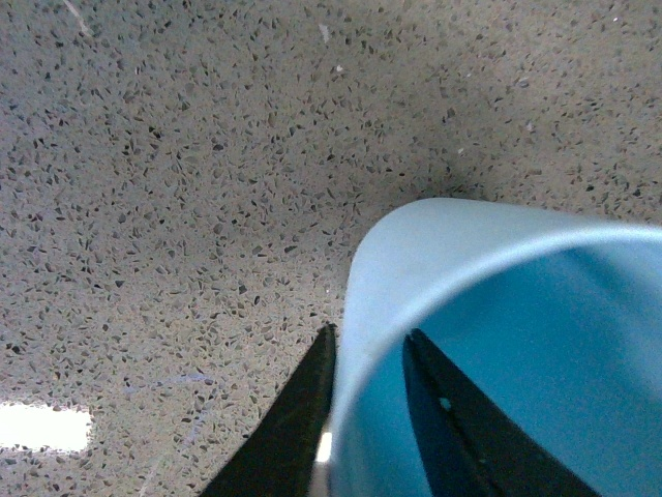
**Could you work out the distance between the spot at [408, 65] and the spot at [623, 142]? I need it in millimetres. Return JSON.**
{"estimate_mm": 85}

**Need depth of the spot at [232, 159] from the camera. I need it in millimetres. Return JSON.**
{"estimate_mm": 137}

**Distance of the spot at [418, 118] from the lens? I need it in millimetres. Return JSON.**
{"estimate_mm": 141}

